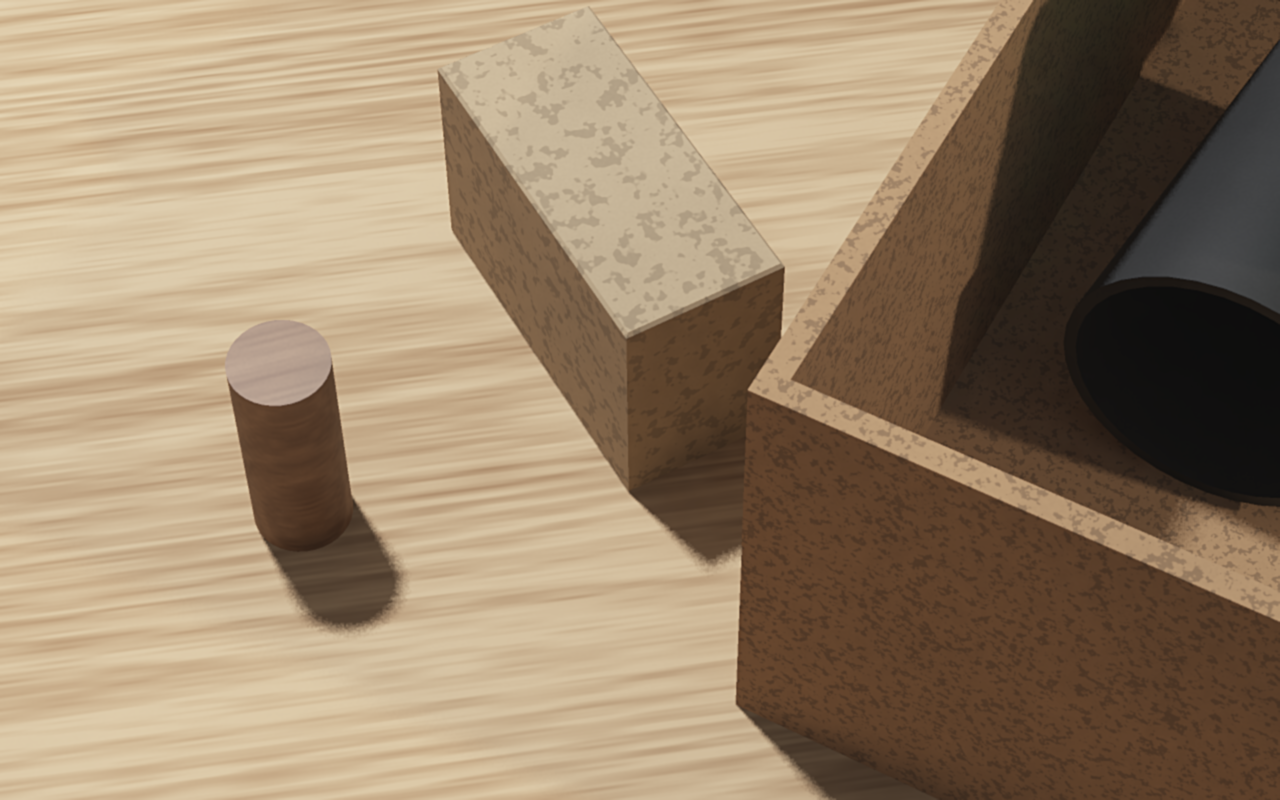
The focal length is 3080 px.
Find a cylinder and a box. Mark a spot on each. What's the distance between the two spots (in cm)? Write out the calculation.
Cylinder: at (290, 434), depth: about 67.5 cm
Box: at (609, 243), depth: about 68.7 cm
Difference in the image plane: about 8.2 cm
Depth difference = 68.7 - 67.5 = 1.2 cm
Total distance = sqrt(difference in the image plane^2 + depth difference^2) = sqrt(8.2^2 + 1.2^2) = 8.3 cm
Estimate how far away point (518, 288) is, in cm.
73.4
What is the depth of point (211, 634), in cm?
70.0
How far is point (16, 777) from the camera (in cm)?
67.9
